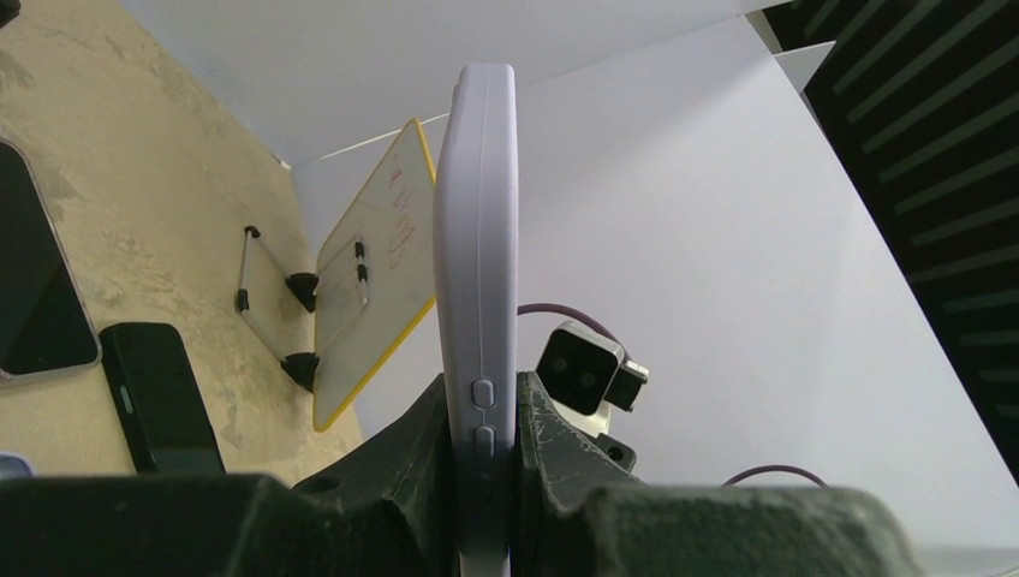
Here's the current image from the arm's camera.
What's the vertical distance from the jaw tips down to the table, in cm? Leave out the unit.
25.1
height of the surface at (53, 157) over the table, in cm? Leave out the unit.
0.0
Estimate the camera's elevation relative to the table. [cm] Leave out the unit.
25.9
